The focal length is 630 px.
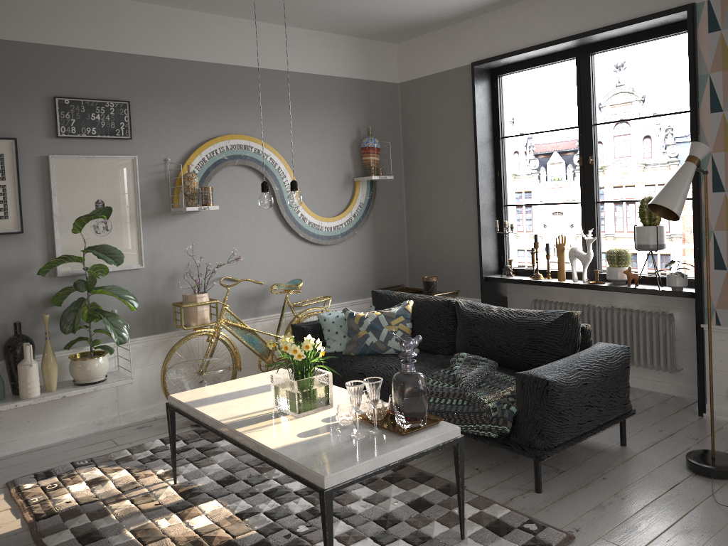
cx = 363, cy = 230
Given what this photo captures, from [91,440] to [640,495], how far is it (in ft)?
10.9

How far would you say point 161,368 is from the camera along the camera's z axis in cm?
462

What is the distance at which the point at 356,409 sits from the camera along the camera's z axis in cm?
259

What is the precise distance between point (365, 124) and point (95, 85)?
2.39 metres

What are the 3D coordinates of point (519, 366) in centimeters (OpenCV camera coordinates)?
(93, 82, 378)

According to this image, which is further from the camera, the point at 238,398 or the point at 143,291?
the point at 143,291

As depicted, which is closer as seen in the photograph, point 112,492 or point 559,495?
point 559,495

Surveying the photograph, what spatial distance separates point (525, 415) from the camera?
10.2 ft

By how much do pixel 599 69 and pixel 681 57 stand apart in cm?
478

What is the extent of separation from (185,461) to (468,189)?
3.17 metres

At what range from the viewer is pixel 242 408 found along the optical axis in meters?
3.06

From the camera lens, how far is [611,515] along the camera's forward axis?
9.38 ft

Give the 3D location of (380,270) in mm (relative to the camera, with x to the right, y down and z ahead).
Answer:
(158, 384, 5959)

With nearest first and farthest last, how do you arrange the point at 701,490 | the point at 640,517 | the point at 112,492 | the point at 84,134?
the point at 640,517, the point at 701,490, the point at 112,492, the point at 84,134

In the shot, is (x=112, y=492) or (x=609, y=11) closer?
(x=112, y=492)

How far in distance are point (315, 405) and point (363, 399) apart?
0.23m

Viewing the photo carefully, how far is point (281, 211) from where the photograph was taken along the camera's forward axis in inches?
206

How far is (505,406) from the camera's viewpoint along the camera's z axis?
3.22 m

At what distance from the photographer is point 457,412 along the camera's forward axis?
3.36 m

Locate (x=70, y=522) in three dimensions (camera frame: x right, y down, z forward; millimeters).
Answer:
(-1404, 1398, 3011)

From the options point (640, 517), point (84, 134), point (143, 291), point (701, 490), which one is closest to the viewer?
point (640, 517)

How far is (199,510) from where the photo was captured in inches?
121

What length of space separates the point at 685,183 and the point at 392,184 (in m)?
3.22
